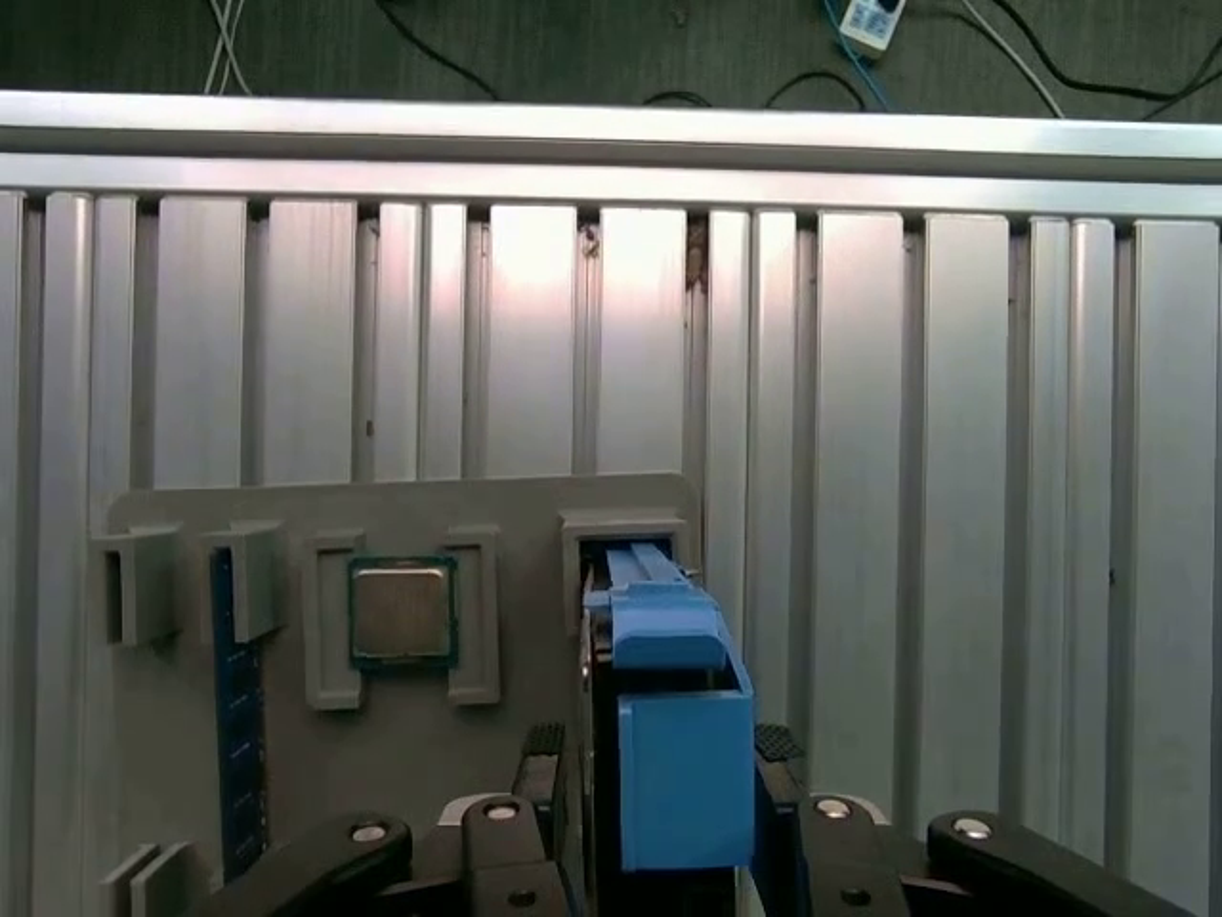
Teleop here, how wide is the small square chip near <403, 612> so I can set the jaws? Roughly is fine. Answer: Approx. 4 cm.
Quick one: depth of the blue memory stick near <235, 709>? Roughly is fine. Answer: Approx. 24 cm.
I'd like the distance from the camera to the small square chip near <403, 612>. Roughly is fine. Answer: Approx. 25 cm.
